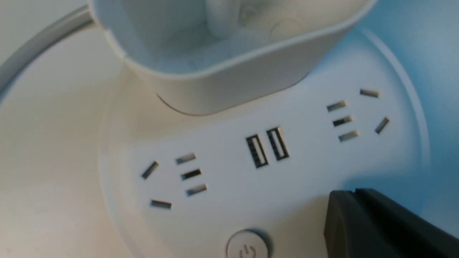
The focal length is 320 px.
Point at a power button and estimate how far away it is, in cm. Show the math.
Position in the image: (246, 244)
Edges: (228, 244), (265, 244)
Span in pixels = 265 - 228 = 37 px
Physical span ≈ 1.5 cm
Depth = focal length * physical span / span in pixels = 320 * 1.5 / 37 = 13.0 cm
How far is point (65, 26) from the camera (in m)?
0.15
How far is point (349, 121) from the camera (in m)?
0.14
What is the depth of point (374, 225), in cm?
9.3
